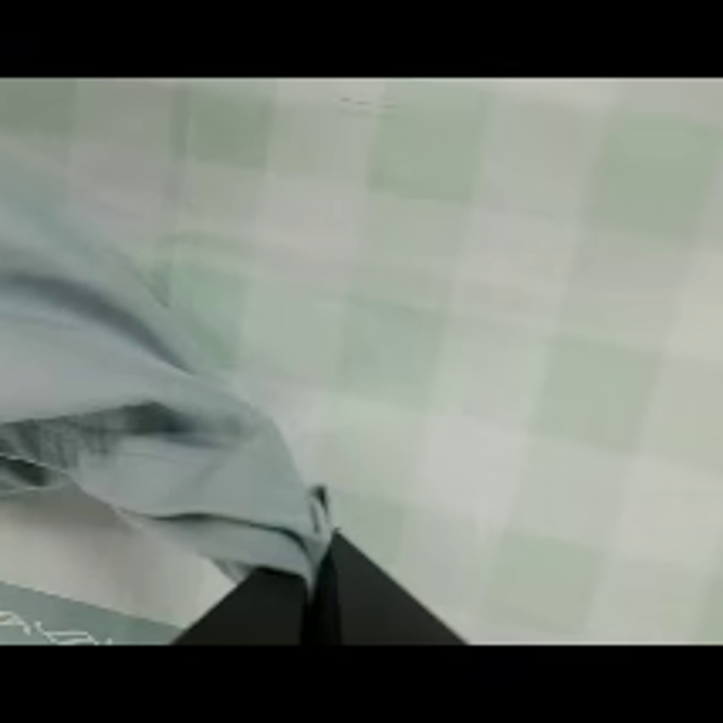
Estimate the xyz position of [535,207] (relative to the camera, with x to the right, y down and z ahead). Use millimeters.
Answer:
(63, -56, 290)

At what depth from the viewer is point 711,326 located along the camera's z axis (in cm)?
29.0

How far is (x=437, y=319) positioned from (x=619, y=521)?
10.6 centimetres

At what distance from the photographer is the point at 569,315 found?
0.29m

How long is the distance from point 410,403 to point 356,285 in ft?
0.17

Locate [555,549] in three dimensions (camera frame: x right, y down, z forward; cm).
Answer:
(7.7, 7.5, 31.1)

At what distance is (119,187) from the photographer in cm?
30.5

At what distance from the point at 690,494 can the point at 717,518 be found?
0.044ft

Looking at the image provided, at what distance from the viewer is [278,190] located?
299mm

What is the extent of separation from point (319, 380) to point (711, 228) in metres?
0.15

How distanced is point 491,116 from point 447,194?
0.099ft

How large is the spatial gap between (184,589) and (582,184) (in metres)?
0.23

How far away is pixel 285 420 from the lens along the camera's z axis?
0.31m

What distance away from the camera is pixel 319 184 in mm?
296

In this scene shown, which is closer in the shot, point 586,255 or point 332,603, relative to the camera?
point 332,603

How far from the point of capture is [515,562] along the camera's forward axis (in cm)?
31.5

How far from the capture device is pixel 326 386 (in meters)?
0.31

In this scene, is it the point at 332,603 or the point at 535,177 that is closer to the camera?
the point at 332,603

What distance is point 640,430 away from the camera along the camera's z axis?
30.0cm

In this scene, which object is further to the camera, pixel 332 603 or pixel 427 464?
pixel 427 464

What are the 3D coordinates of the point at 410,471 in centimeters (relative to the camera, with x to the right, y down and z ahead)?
(2.0, 4.4, 31.2)
